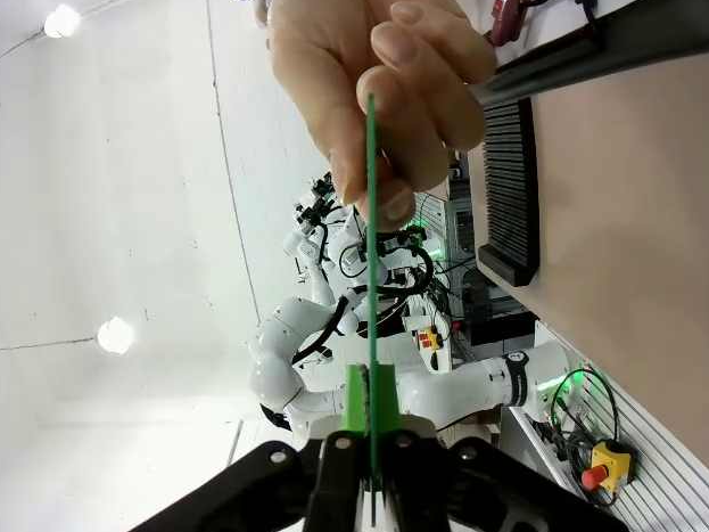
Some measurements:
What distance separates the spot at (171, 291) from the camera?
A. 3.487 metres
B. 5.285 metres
B
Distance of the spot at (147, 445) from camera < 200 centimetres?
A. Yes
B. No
B
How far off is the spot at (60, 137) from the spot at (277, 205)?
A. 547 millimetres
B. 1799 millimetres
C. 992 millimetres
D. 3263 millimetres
D
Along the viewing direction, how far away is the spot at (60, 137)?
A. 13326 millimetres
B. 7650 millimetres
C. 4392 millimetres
C
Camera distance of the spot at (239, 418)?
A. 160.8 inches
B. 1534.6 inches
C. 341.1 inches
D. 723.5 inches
A
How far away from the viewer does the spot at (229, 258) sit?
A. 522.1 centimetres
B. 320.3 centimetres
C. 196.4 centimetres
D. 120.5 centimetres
A
